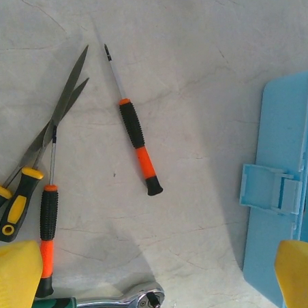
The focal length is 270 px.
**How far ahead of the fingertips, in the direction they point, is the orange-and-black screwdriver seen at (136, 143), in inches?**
6.3 inches

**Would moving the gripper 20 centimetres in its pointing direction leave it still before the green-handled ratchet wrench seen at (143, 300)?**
no

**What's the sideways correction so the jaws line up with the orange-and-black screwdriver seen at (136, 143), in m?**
0.019 metres to the left

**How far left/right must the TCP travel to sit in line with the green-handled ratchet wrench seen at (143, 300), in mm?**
13 millimetres to the left

